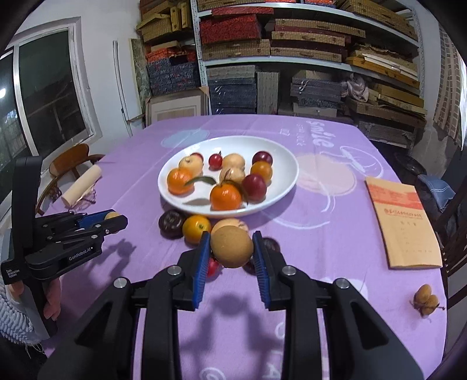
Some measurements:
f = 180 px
Quick check: width of the tan round fruit at (231, 244)? Give it in meters. Answer in a sentence.
=> To grasp the tan round fruit at (231, 244), the gripper must open about 0.026 m.
Which lies at a shorter distance from the camera: the tan round fruit at (231, 244) or the plate? Answer in a sentence.
=> Of the tan round fruit at (231, 244) and the plate, the shallower in depth is the tan round fruit.
How far does the tan round fruit at (231, 244) sit from the plate at (195, 202)? Give it in meters. Answer in a sentence.
=> From the plate at (195, 202) to the tan round fruit at (231, 244) it is 0.192 m.
